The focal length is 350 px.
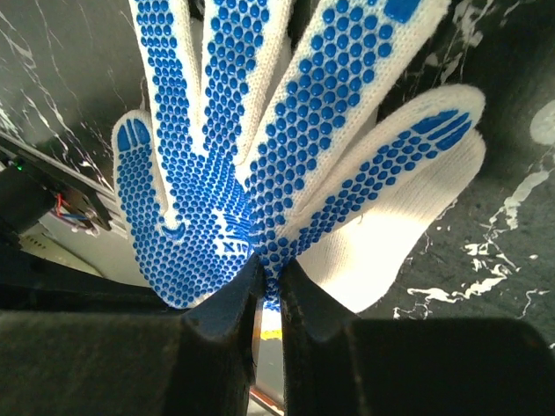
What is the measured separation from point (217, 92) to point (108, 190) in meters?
0.251

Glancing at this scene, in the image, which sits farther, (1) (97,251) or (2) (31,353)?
(1) (97,251)

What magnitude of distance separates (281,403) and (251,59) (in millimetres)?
629

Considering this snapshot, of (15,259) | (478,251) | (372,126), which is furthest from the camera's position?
(15,259)

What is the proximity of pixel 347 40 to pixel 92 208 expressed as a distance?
1.165ft

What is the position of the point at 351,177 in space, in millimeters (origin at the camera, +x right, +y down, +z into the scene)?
(23, -9, 107)

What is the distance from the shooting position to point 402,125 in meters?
0.093

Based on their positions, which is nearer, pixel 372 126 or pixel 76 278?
pixel 372 126

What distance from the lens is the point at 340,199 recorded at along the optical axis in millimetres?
112

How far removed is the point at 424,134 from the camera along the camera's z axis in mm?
92

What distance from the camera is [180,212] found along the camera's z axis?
0.159 metres

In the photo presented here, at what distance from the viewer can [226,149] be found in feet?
0.412

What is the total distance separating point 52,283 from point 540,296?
21.0cm

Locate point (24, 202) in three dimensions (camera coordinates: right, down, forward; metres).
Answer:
(-0.272, -0.006, 0.368)

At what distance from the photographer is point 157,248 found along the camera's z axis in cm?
16.7

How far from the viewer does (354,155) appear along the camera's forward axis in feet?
0.337

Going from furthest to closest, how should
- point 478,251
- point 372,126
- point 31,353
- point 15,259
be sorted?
point 15,259 > point 478,251 > point 372,126 > point 31,353

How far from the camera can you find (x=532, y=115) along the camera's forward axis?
89 mm

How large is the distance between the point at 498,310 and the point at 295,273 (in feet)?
0.327

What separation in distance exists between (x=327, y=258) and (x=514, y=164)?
3.94 inches

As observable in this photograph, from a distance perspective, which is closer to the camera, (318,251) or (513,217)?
(513,217)

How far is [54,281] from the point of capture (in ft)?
0.535

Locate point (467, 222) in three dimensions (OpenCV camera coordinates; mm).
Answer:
(69, 5, 124)
